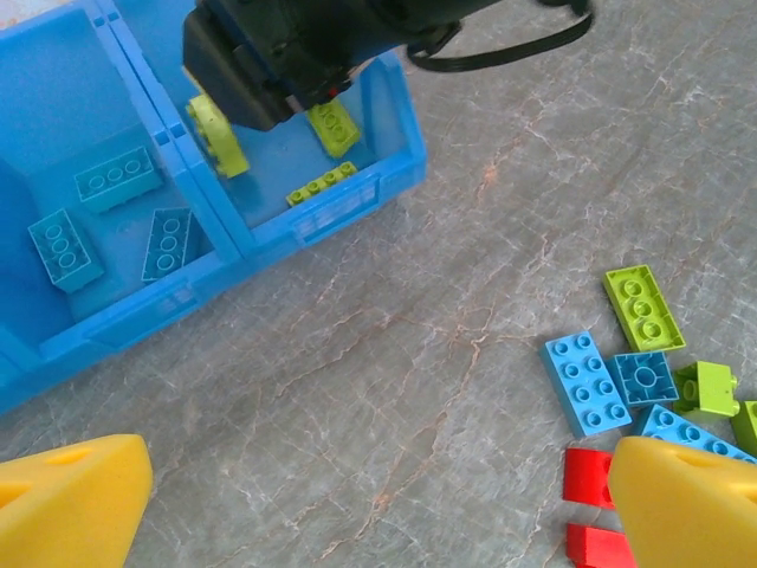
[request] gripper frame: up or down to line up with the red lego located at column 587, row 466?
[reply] It's down.
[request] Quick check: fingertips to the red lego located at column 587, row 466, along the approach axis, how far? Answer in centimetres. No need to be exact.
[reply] Estimated 14 cm.
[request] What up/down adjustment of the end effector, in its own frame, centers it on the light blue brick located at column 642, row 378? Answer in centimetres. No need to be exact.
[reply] It's 12 cm down.
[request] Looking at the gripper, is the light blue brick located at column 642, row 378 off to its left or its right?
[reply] I'd say right.
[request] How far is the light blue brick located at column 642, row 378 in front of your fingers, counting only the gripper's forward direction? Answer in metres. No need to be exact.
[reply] Looks like 0.18 m.
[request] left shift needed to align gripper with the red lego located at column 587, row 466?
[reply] no
